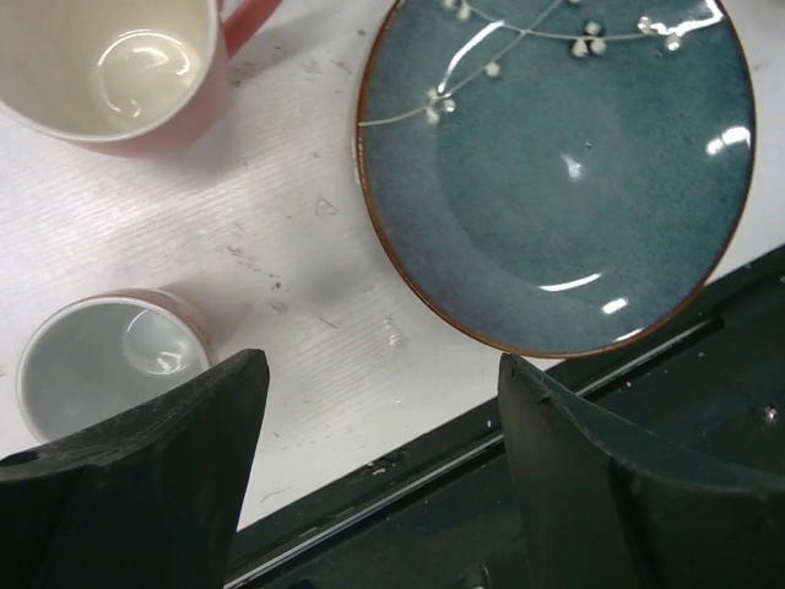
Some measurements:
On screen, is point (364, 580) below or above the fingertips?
In the image, point (364, 580) is below the fingertips.
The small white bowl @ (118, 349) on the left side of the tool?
Yes.
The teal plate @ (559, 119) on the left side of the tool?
No.
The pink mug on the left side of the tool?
Yes.
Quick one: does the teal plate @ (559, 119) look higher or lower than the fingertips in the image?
The teal plate @ (559, 119) is higher in the image.
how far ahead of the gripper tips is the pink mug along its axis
Along where the gripper points, the separation between its tips and the pink mug is 16.8 centimeters.
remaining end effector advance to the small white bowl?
To be level with the small white bowl, the gripper must still advance 7.1 centimeters.
